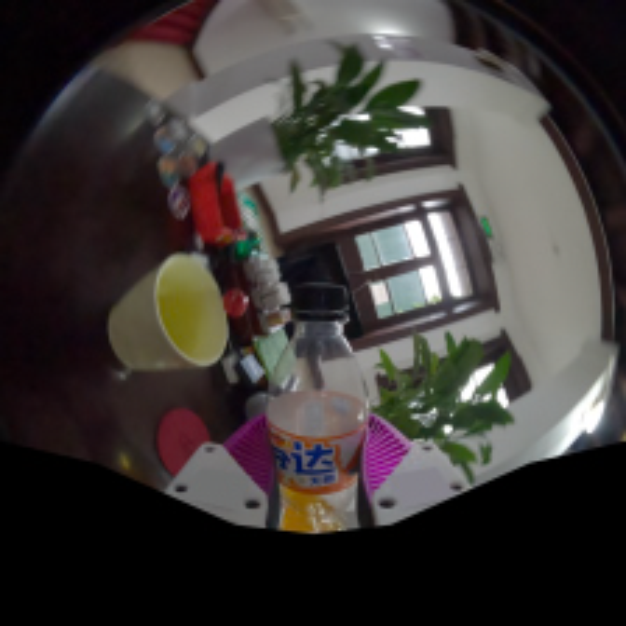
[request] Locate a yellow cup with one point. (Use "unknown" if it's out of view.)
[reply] (x=169, y=311)
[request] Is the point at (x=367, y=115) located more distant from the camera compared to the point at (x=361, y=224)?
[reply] No
